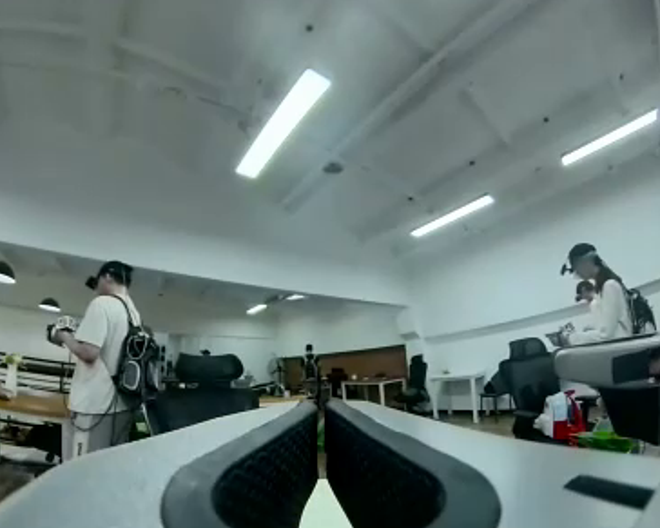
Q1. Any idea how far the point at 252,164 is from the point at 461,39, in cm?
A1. 208.2

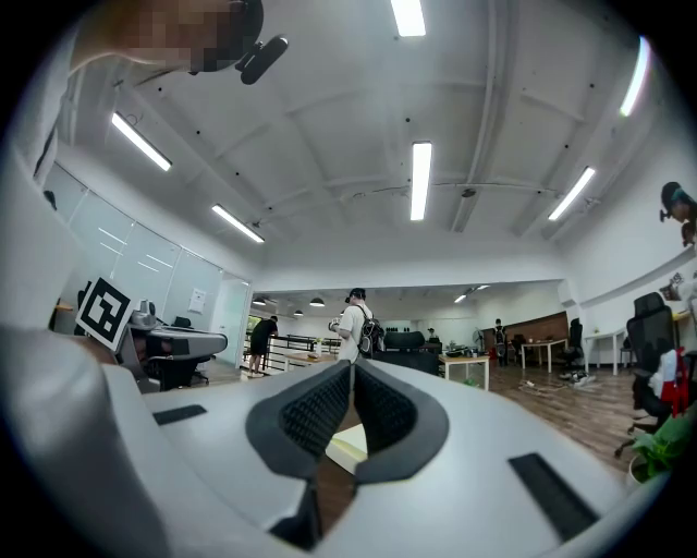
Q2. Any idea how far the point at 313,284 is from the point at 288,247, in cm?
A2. 150.1

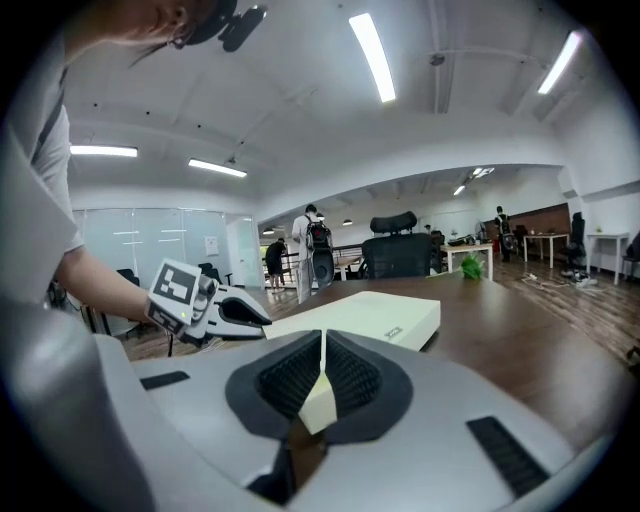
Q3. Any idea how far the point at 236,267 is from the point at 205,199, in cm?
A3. 223.5

